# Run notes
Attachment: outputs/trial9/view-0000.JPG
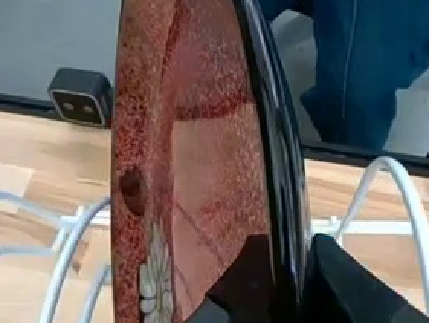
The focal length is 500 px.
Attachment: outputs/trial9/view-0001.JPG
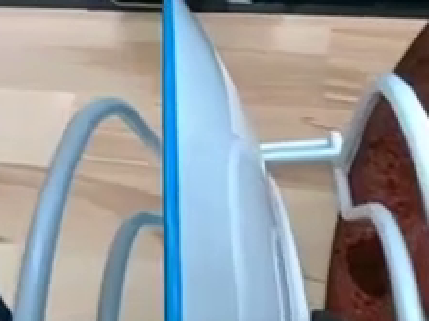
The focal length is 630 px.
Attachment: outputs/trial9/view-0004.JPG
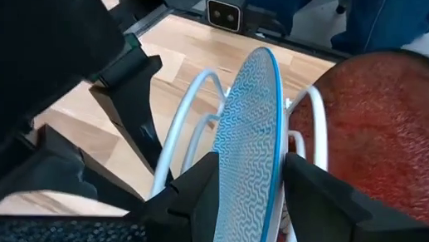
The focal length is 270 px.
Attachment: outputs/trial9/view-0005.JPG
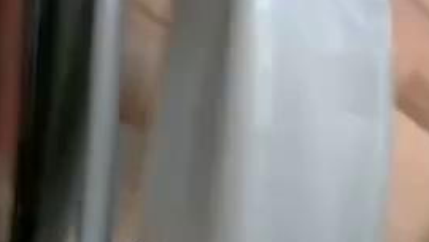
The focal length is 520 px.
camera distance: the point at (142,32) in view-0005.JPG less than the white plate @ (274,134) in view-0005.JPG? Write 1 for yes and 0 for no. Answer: 0
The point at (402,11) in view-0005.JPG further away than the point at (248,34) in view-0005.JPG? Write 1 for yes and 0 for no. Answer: 1
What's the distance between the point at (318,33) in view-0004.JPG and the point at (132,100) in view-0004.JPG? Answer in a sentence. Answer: Measured point to point, the point at (318,33) in view-0004.JPG and the point at (132,100) in view-0004.JPG are 114.1 cm apart.
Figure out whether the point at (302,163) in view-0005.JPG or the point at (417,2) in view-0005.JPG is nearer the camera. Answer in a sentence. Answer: Between the point at (417,2) in view-0005.JPG and the point at (302,163) in view-0005.JPG, the one closer to the camera is the point at (302,163) in view-0005.JPG.
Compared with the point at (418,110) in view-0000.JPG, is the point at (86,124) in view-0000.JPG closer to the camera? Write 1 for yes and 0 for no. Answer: 1
